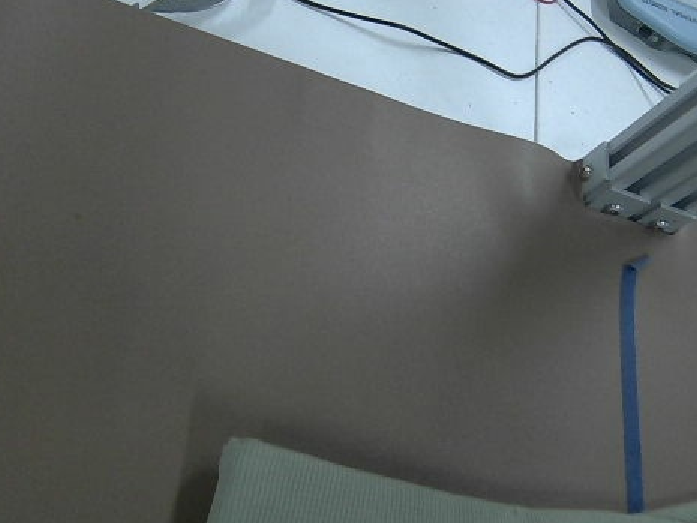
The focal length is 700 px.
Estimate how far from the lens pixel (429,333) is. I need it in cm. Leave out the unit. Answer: 32.7
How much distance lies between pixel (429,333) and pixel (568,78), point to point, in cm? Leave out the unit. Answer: 36.5
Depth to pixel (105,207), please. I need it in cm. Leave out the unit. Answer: 29.6
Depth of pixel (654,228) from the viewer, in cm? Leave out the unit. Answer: 40.4
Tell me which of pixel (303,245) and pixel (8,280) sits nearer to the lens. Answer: pixel (8,280)
